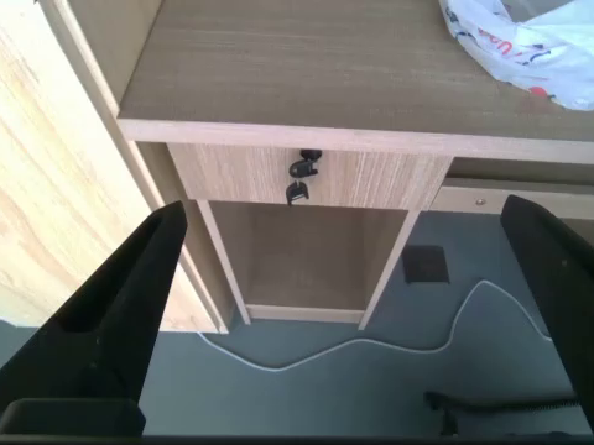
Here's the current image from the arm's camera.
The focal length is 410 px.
Judging from the image, how far is the surface at x=530, y=239 from the drawer at x=373, y=179? (in mm)

Looks like 353 mm.

Which of the surface at x=323, y=106 and the drawer at x=373, y=179 is at the front, depth-wise?

The nearer one is the surface at x=323, y=106.

What's the depth to the surface at x=125, y=42? (in mm)

Maybe 357 mm.

What's the straight distance from the surface at x=125, y=42 over to the surface at x=397, y=326? (in mm)

It's about 892 mm.

From where this photo was taken, how far away is the surface at x=140, y=78? (in mm)

381 mm, roughly.

From the viewpoint of this shot, is the surface at x=45, y=256 under 1000 mm away?

yep

please estimate depth for the surface at x=530, y=239
(in mm)

Its depth is about 117 mm.

